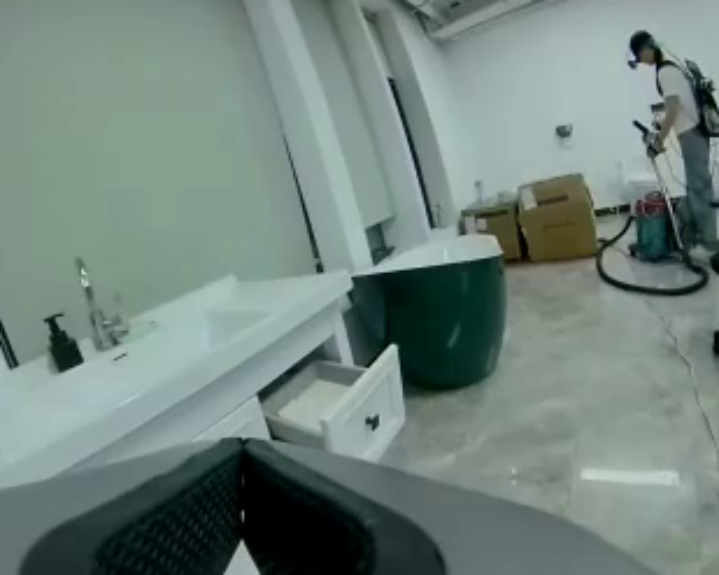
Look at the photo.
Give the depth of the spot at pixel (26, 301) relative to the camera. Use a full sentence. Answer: The spot at pixel (26, 301) sits 72.7 centimeters from the camera.
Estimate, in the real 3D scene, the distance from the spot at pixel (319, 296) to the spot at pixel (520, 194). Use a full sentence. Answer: Measured in 3D, the distance from the spot at pixel (319, 296) to the spot at pixel (520, 194) is 270.5 centimeters.
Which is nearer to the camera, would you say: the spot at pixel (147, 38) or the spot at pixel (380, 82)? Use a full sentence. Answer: In the depth comparison of the spot at pixel (147, 38) and the spot at pixel (380, 82), the closer one is the spot at pixel (147, 38).
